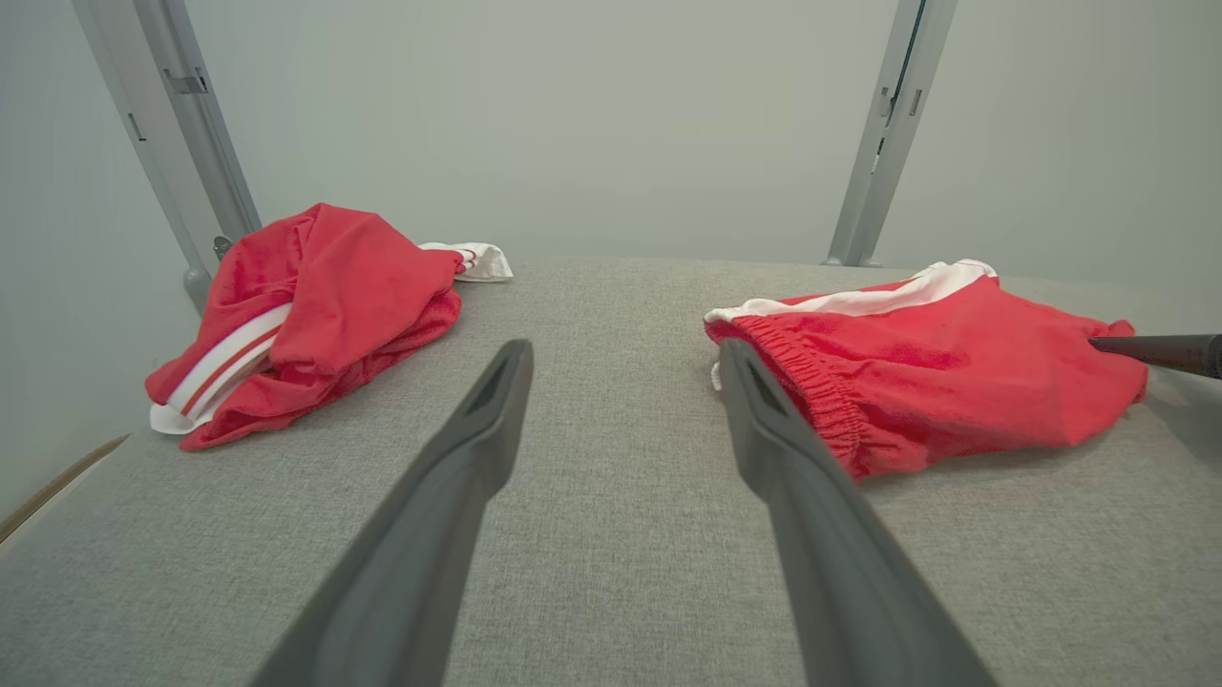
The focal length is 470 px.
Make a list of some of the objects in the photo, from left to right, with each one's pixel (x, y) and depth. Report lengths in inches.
1. red cloth garment: [305, 310], 10.2 in
2. red cloth garment: [931, 366], 9.2 in

